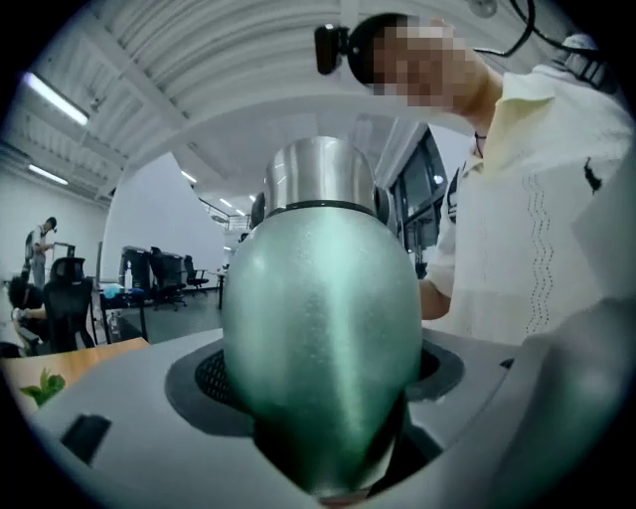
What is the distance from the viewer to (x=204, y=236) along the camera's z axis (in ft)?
12.987

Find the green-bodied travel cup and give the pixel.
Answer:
(323, 348)

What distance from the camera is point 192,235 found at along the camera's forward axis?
11.015 feet

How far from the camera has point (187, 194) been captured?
119.79 inches

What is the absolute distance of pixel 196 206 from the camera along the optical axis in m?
3.498

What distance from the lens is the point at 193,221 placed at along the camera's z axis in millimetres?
3399

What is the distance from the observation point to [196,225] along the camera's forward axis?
3529mm
